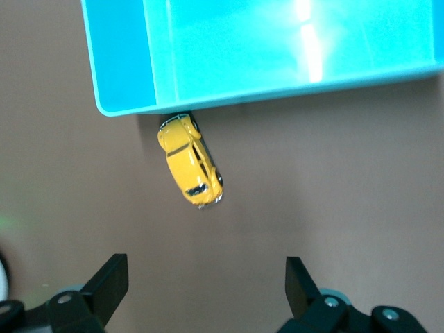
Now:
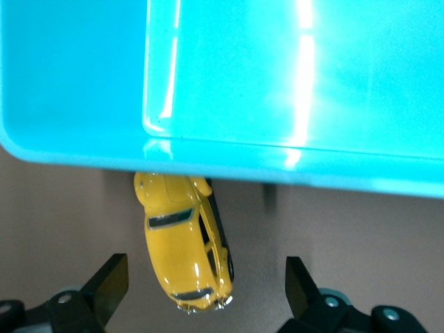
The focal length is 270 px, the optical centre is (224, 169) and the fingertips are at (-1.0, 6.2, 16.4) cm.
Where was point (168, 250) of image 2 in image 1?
[178, 165]
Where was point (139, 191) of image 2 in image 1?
[161, 141]
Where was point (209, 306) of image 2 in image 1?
[210, 202]
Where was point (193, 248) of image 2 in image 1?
[191, 162]
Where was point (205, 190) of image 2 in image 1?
[196, 135]
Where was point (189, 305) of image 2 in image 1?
[198, 200]
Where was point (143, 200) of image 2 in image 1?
[163, 146]
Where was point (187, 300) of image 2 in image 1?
[196, 195]
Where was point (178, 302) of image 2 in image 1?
[191, 197]
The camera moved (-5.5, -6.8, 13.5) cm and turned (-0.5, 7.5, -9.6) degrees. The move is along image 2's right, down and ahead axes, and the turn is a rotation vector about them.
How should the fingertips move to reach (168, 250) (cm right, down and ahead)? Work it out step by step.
In image 1: (178, 165)
Lens distortion: small
Without the rotation = (178, 165) rotated by (0.5, -7.5, 9.6) degrees = (142, 152)
Parallax in y = 152 - 250 = -98 px
Pixels from centre = 152 - 169 = -17 px
Depth = (focal length × move down - pixels from centre × move ahead) / parallax = (270 × (-6.8) - (-17) × 13.5) / (-98) = (-1836 - (-229.5)) / (-98) = -1606.5 / (-98) = 16.4 cm
Right of the camera = (x - centre x) × depth / focal length = (168 - 224) × 16.4 / 270 = -3.4 cm
Down from the camera = (y - centre y) × depth / focal length = (250 - 169) × 16.4 / 270 = 4.9 cm
Offset = (right, down, depth) - fingertips = (-3.4, 4.9, 16.4) - (-1.0, 6.2, 16.4) = (-2.4, -1.3, 0.0) cm
Would the fingertips close on that exact spot? maybe
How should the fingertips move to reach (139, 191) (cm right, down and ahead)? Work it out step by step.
In image 1: (161, 141)
Lens distortion: small
Without the rotation = (161, 141) rotated by (0.5, -7.5, 9.6) degrees = (129, 124)
Parallax in y = 124 - 191 = -67 px
Pixels from centre = 124 - 169 = -45 px
Depth = (focal length × move down - pixels from centre × move ahead) / parallax = (270 × (-6.8) - (-45) × 13.5) / (-67) = (-1836 - (-607.5)) / (-67) = -1228.5 / (-67) = 18.3 cm
Right of the camera = (x - centre x) × depth / focal length = (139 - 224) × 18.3 / 270 = -5.8 cm
Down from the camera = (y - centre y) × depth / focal length = (191 - 169) × 18.3 / 270 = 1.5 cm
Offset = (right, down, depth) - fingertips = (-5.8, 1.5, 18.3) - (-1.0, 6.2, 16.4) = (-4.8, -4.7, 1.9) cm
Would the fingertips close on that exact spot? no
